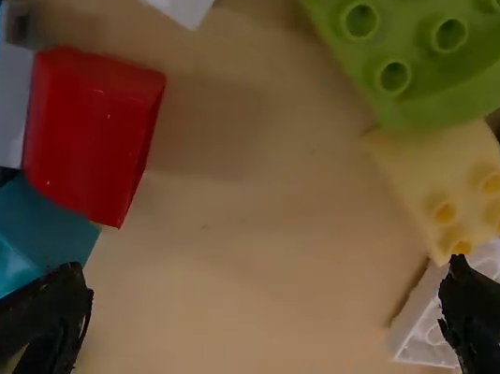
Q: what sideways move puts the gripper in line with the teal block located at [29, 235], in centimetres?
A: Left: 6.0cm
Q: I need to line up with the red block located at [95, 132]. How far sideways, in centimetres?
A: Left: 3.7cm
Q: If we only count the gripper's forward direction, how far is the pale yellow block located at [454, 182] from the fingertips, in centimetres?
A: 2.3cm
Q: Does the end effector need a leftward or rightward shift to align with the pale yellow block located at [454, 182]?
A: Right
